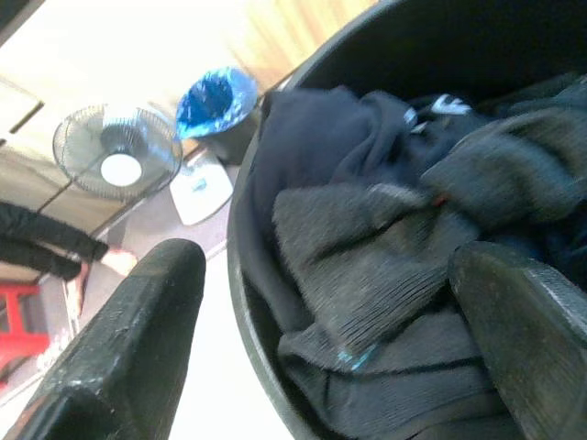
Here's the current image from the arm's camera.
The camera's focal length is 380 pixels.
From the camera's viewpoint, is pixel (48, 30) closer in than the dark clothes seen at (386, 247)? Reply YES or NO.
NO
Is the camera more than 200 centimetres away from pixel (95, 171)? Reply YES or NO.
NO
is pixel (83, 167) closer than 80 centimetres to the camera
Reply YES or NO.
NO
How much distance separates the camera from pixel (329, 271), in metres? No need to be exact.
0.15 metres
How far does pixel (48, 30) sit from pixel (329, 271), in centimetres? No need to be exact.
102 centimetres
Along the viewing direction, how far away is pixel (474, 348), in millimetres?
108 millimetres
